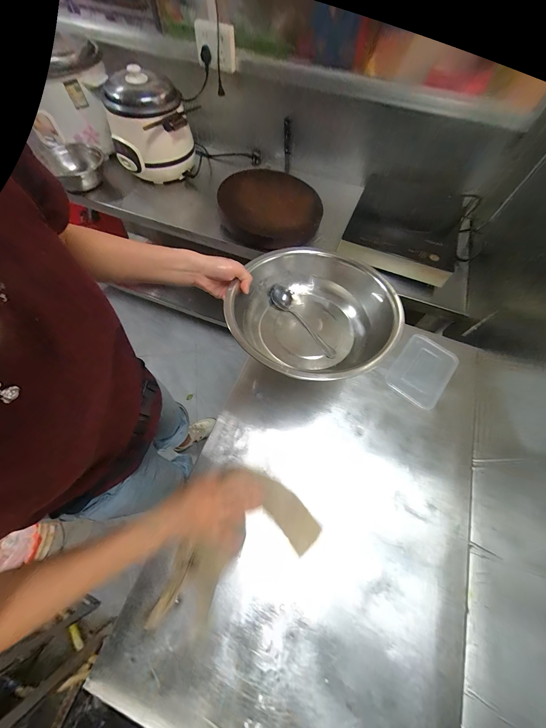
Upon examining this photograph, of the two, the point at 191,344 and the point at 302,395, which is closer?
the point at 302,395

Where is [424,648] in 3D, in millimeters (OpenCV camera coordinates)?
(224, 420, 373)

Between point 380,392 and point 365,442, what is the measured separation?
0.380 feet

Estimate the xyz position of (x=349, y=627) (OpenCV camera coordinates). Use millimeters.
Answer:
(116, 400, 384)

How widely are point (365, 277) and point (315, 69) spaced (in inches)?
29.08

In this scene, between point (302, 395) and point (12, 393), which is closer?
point (12, 393)

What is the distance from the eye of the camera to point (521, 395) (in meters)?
0.566

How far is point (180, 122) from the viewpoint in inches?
30.28

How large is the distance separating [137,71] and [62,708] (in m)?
1.876

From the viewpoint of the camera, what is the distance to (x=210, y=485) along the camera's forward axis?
0.406 m

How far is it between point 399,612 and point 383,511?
0.442ft

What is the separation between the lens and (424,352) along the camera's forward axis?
1.945ft

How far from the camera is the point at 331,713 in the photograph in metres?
0.343

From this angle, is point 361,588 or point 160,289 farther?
point 160,289

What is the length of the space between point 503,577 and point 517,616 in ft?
0.159

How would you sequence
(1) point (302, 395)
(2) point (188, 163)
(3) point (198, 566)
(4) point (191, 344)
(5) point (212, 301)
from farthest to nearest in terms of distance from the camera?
(4) point (191, 344) → (5) point (212, 301) → (2) point (188, 163) → (1) point (302, 395) → (3) point (198, 566)

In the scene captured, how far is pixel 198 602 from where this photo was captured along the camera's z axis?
0.386 metres

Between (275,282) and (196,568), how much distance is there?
494 mm

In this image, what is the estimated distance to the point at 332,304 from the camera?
1.588 ft

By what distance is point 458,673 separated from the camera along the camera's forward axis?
36.0cm

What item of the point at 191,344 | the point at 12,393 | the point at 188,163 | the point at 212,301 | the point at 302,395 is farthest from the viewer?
the point at 191,344

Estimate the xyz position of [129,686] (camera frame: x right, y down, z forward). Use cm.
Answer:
(-19.9, 44.8, 35.1)

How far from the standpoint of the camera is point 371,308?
0.441 metres
